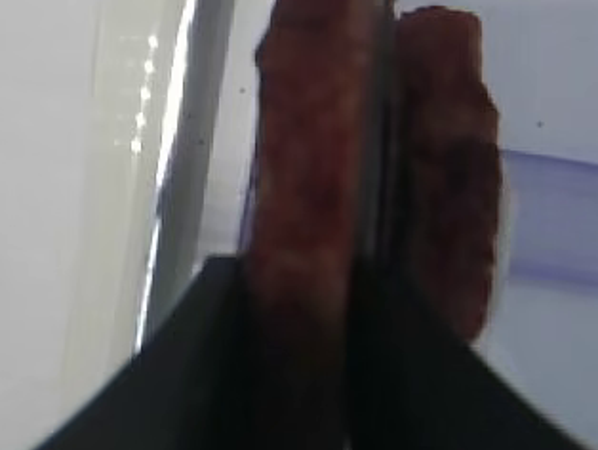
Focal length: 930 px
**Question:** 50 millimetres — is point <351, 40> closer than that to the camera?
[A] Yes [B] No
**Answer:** [B]

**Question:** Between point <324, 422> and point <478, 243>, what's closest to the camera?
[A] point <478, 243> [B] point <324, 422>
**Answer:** [B]

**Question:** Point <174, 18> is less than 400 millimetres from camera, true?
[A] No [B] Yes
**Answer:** [B]

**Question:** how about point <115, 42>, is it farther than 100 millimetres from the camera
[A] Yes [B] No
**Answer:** [A]

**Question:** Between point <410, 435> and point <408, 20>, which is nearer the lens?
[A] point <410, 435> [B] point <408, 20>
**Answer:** [A]

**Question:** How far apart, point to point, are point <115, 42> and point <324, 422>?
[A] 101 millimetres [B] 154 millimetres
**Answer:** [B]

